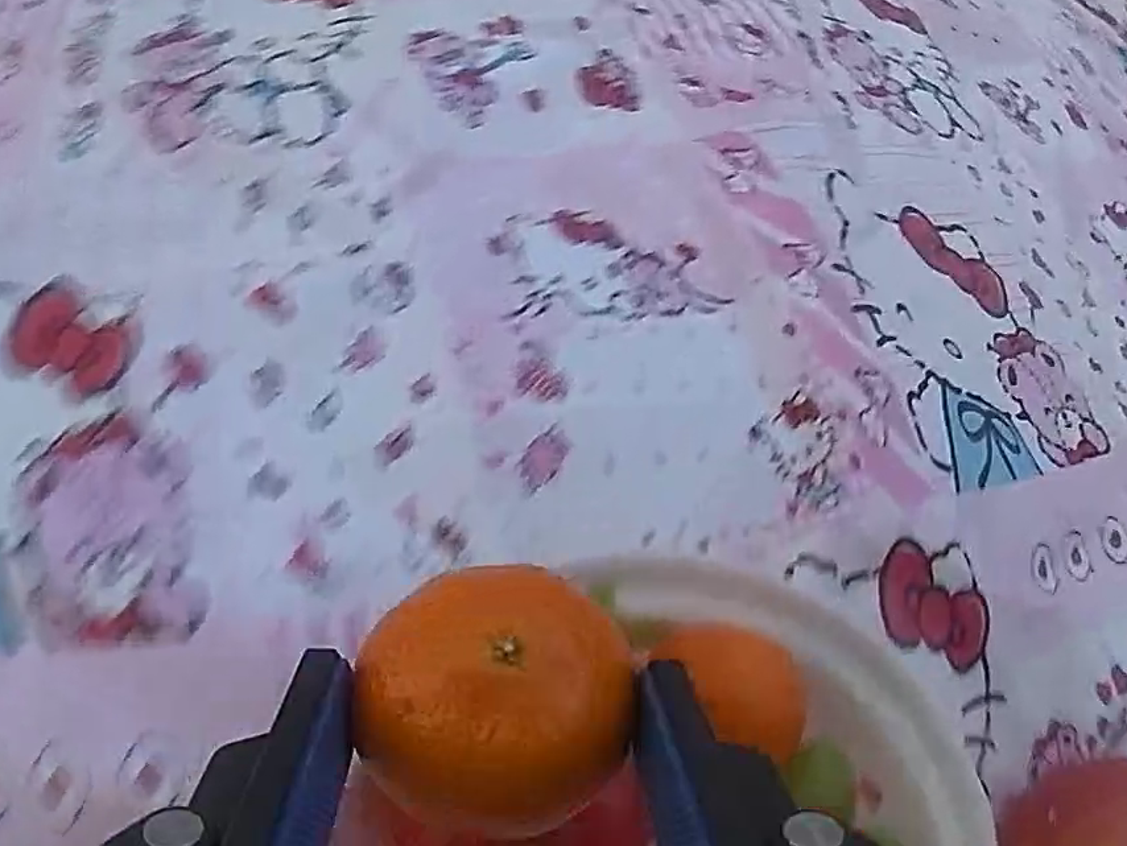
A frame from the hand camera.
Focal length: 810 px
The segment joining the pink Hello Kitty cloth @ 157,246 and the mandarin @ 495,681 has a length of 190 mm.
The width across the mandarin @ 495,681 works out to 40 mm.
